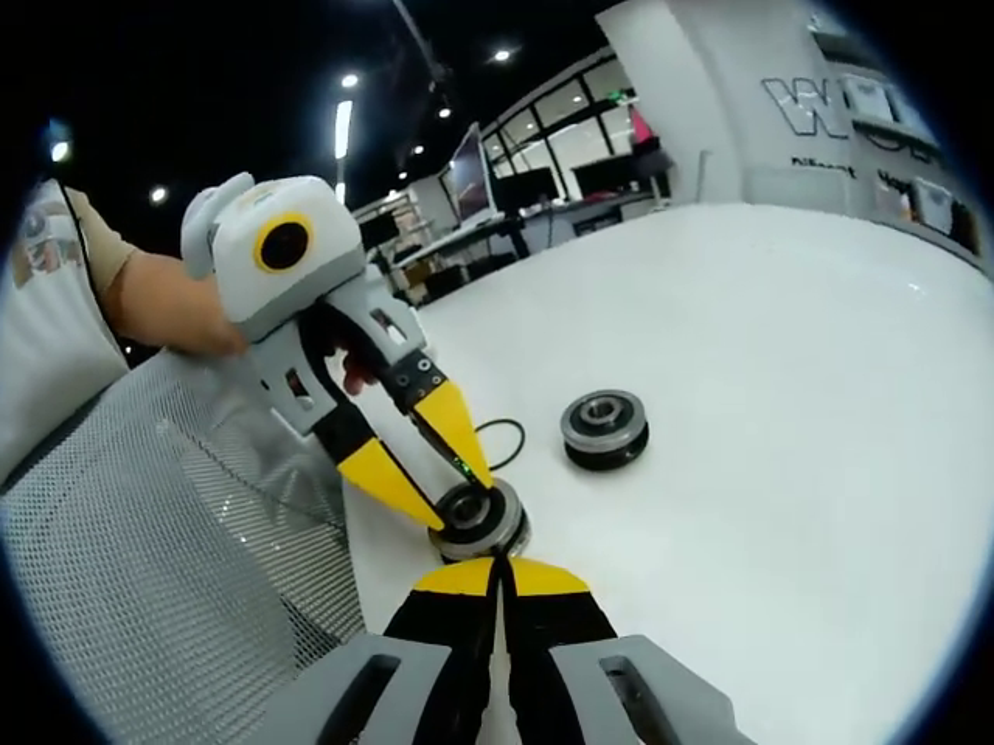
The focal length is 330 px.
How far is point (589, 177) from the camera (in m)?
2.373
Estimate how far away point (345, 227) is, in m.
0.126
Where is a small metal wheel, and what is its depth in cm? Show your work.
Position in the image: (606, 427)
Edges: (564, 438), (647, 422)
Size in pixels = √((647 - 564)² + (438 - 422)²) = 85 px
Real size ≈ 3.9 cm
Depth = focal length × real size / size in pixels = 330 × 3.9 / 85 = 15.1 cm
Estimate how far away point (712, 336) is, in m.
0.201
